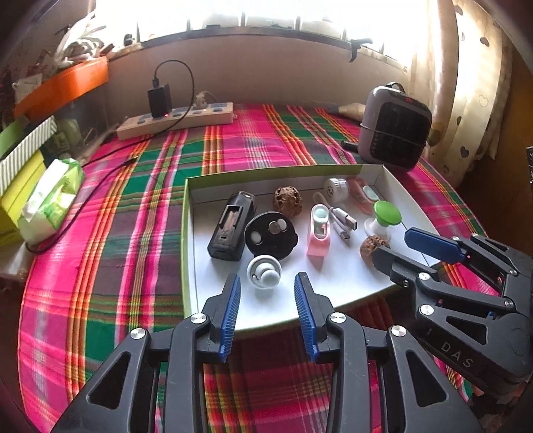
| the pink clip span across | 2 cm |
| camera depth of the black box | 17 cm |
